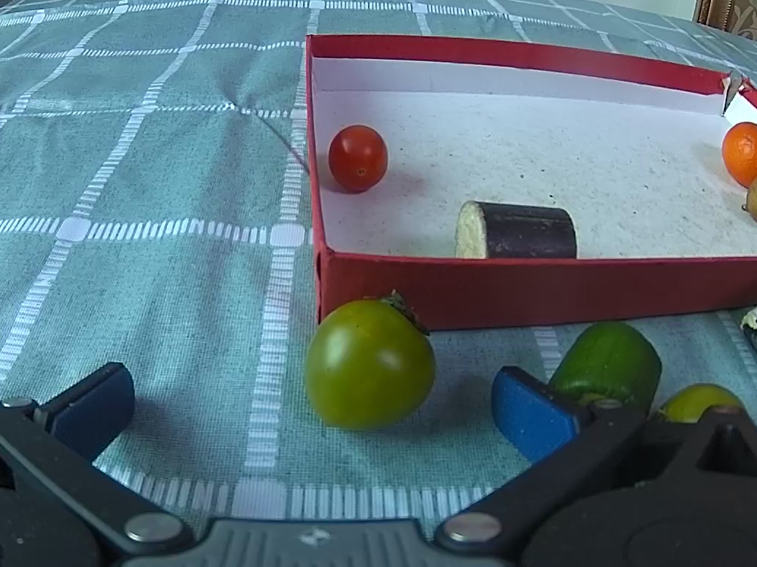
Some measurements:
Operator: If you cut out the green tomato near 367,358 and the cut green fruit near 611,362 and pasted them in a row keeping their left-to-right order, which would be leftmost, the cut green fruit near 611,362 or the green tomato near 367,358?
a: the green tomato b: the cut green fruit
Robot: a: the green tomato
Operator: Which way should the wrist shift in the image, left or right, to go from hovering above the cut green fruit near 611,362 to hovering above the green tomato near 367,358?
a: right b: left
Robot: b: left
